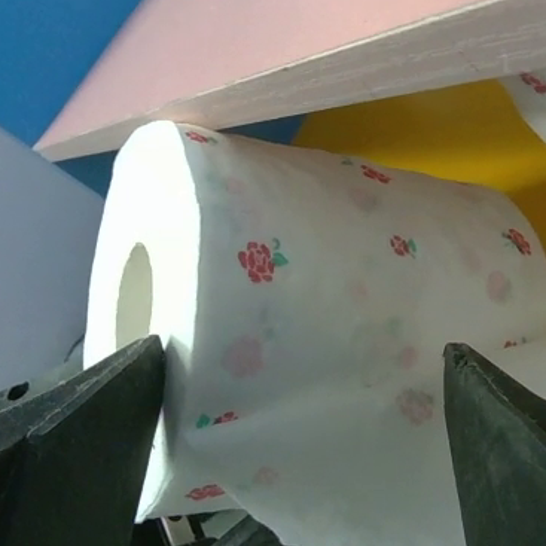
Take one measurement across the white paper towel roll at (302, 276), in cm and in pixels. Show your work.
Actual size ≈ 14.5 cm
Edge pixels: (86, 351), (512, 205)
Apparent size = √((512 − 86)² + (351 − 205)²) = 450 px
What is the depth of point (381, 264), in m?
0.159
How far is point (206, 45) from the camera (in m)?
0.180
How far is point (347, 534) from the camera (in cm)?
16.1
